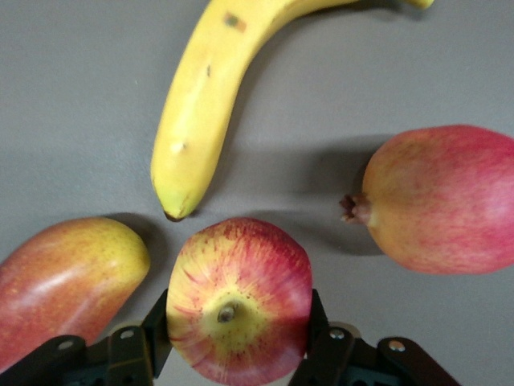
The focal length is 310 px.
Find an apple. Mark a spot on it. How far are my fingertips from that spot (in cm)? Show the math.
Where the fingertips would meet: at (240, 314), depth ~ 16.4 cm
Apple: at (239, 299), depth ~ 12.6 cm
Forward = object depth - fingertip depth = 12.6 - 16.4 = -3.8 cm
Right of the fingertips ~ 0.2 cm
Down from the fingertips ~ -2.1 cm
Straight-line distance = sqrt(forward**2 + right**2 + down**2) = sqrt((-3.8)**2 + 0.2**2 + (-2.1)**2) = 4.3 cm
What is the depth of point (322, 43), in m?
0.188
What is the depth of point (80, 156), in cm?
19.7
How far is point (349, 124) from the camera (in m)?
0.190
